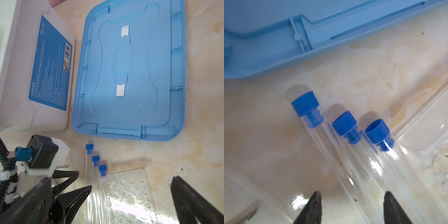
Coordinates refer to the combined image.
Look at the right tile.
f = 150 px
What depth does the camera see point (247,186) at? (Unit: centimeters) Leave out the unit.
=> 11.4
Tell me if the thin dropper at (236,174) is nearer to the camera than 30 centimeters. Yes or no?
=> yes
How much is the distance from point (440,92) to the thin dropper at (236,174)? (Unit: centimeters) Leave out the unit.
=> 16.4
